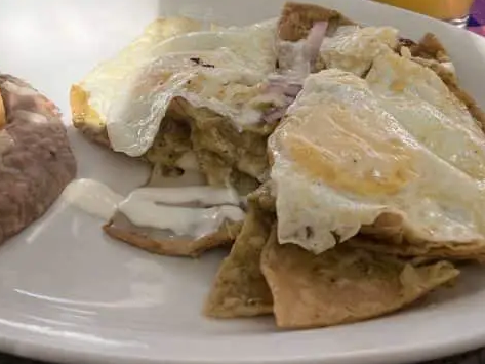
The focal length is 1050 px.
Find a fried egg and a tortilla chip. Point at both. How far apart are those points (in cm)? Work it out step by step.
Fried egg: pixel (395, 164), depth ≈ 35.7 cm
Tortilla chip: pixel (345, 283), depth ≈ 34.4 cm
Difference across the image ≈ 4.2 cm
Depth difference = 35.7 - 34.4 = 1.3 cm
Distance = √(difference across the image² + depth difference²) = √(4.2² + 1.3²) = 4.4 cm
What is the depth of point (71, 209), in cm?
39.9
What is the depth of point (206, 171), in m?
0.41
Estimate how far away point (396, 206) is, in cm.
35.0
